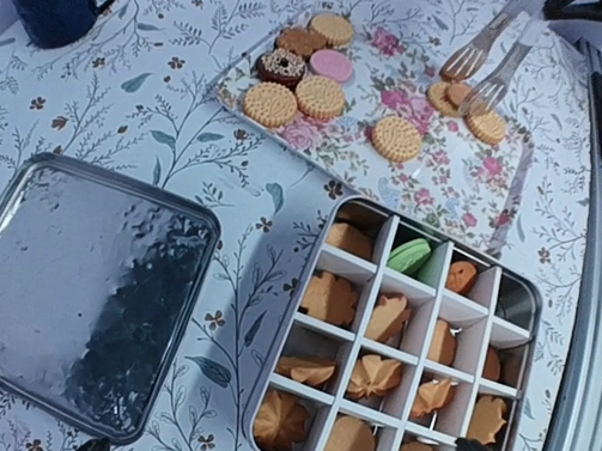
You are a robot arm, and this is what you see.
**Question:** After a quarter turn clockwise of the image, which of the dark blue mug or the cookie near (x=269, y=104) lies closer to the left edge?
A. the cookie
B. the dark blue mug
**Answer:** A. the cookie

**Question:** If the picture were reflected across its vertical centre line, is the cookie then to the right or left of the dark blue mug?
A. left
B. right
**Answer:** A. left

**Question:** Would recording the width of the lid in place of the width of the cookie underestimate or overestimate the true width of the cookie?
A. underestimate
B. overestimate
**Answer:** B. overestimate

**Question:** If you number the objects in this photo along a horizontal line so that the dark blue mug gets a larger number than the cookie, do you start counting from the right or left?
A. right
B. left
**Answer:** A. right

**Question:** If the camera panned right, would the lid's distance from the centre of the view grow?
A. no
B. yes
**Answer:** B. yes

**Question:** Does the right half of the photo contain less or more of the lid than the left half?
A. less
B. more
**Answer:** A. less

